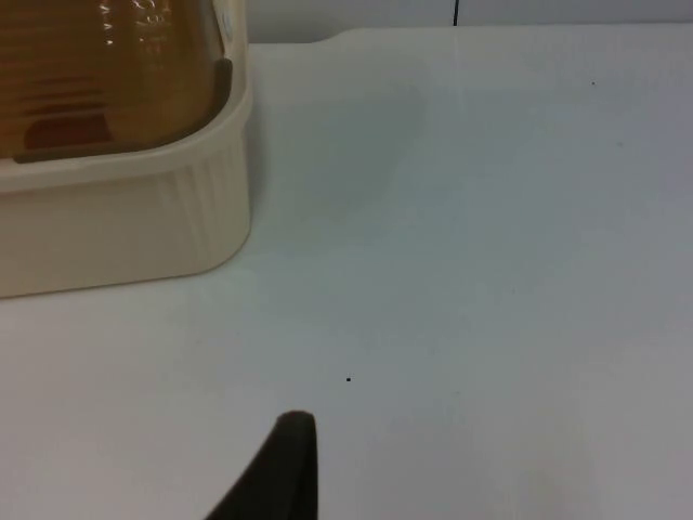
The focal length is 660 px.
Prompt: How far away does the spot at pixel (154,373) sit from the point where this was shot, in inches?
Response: about 17.6 inches

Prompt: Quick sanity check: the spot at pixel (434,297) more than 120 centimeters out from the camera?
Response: nope

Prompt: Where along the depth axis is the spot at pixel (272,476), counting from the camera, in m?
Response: about 0.089 meters

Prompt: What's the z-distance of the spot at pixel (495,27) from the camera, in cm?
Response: about 71.9 centimeters

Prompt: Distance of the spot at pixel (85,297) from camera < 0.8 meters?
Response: yep

